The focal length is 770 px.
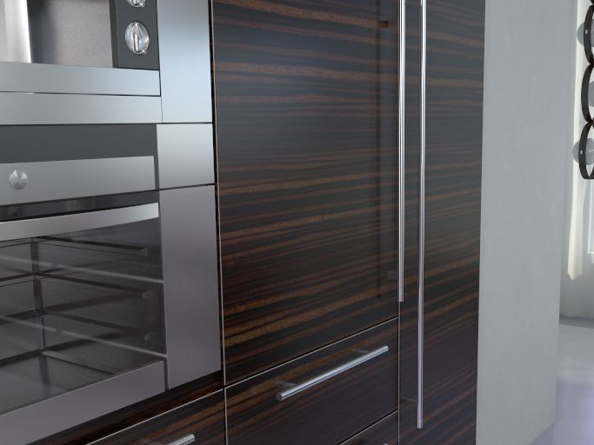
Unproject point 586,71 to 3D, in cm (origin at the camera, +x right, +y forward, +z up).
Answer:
(168, 457, 87)

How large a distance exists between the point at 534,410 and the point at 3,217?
9.74 ft

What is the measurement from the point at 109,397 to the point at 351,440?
94 cm

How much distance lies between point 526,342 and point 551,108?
1.05 metres

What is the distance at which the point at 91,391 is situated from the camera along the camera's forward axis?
1.43 m

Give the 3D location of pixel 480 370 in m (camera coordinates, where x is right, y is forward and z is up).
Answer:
(0.73, 3.06, -0.59)

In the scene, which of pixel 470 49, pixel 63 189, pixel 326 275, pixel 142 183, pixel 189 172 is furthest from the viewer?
pixel 470 49

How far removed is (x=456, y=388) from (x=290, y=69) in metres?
1.42

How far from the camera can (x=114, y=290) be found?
4.78 feet

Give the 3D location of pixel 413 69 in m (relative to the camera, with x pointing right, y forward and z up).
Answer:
(0.35, 2.34, 0.46)

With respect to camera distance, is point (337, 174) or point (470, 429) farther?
point (470, 429)

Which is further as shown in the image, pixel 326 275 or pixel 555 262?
pixel 555 262

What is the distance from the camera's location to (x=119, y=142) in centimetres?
145

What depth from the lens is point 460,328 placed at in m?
2.73

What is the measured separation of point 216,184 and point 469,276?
137 centimetres

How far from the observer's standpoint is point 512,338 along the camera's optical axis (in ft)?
10.9

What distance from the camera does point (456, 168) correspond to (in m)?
2.62

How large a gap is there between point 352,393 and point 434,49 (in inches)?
43.0

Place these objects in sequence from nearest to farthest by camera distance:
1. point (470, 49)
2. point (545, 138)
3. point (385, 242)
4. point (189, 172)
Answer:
1. point (189, 172)
2. point (385, 242)
3. point (470, 49)
4. point (545, 138)

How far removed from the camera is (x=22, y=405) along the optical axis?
1.31 meters

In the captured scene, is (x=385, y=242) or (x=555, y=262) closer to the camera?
(x=385, y=242)

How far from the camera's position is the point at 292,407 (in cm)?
194

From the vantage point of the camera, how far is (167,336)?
158cm
